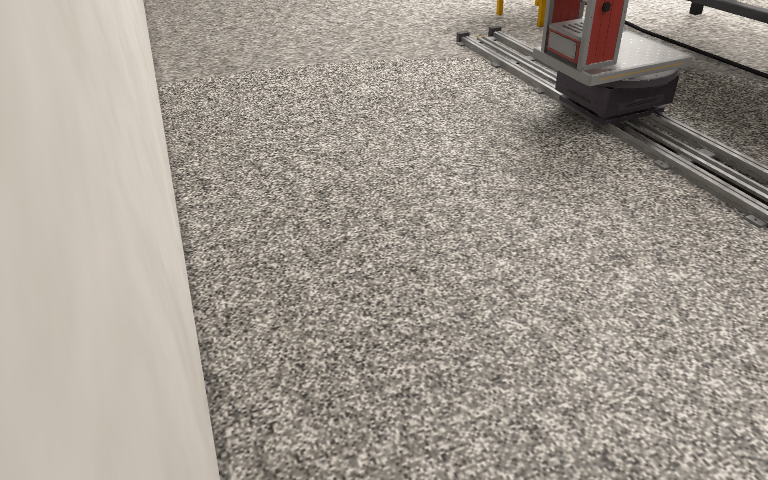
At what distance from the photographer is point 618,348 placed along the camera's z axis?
1.442 meters

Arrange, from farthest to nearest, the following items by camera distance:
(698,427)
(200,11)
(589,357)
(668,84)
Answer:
(200,11) → (668,84) → (589,357) → (698,427)

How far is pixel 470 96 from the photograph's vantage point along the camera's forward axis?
2.791 meters

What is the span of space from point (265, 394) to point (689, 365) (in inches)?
40.27

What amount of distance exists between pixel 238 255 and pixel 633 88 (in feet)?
5.424

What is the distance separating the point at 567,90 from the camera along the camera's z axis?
2529mm

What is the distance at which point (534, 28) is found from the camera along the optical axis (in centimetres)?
363.5

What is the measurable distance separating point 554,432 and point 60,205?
1094 mm

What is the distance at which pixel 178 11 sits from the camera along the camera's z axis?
172.49 inches

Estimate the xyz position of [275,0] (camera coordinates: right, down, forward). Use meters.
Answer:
(-0.854, -1.886, 4.528)

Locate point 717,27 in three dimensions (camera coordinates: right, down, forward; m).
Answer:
(2.023, -1.289, 3.489)

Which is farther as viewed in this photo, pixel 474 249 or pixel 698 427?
pixel 474 249

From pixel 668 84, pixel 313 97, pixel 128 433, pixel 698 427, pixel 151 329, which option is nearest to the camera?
pixel 128 433

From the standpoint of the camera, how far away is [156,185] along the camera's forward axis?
1.496 meters

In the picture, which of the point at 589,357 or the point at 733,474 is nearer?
the point at 733,474

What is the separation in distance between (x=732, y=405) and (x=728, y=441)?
105 mm

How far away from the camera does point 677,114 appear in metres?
2.526

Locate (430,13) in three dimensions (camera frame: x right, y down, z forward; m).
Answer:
(0.325, -1.585, 4.025)

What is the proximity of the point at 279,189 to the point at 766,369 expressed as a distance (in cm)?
159.8

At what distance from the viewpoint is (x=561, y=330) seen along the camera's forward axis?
150.1cm

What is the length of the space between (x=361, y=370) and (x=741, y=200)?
4.564ft

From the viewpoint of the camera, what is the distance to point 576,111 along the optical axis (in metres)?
2.579

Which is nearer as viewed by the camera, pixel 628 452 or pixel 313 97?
pixel 628 452
